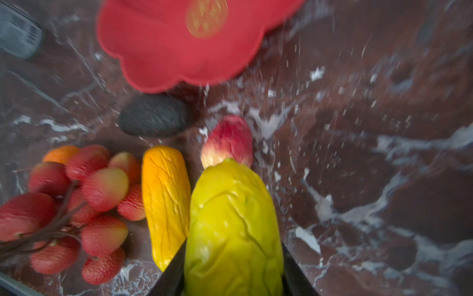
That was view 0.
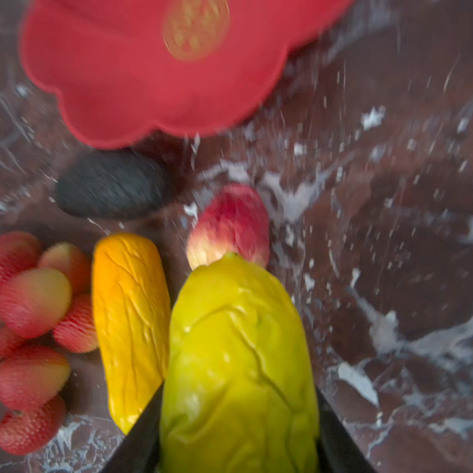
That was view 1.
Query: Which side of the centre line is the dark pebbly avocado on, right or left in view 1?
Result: Left.
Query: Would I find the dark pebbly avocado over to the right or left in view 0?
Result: Left.
